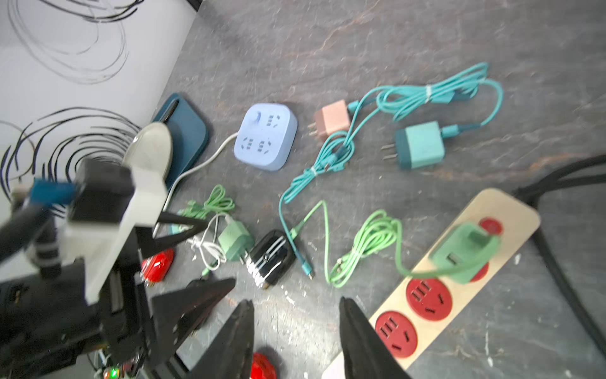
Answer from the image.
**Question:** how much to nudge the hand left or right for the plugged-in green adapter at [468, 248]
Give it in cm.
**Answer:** That's 12.4 centimetres right.

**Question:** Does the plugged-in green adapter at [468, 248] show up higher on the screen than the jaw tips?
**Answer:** Yes.

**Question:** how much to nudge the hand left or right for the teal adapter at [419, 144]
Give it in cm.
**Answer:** That's 13.5 centimetres right.

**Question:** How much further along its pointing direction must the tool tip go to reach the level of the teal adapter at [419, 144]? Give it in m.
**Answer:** It's 0.169 metres.

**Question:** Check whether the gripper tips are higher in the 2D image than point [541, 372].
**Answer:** Yes.

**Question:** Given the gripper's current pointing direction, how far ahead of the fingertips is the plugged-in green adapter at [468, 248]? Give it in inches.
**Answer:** 2.3 inches ahead.

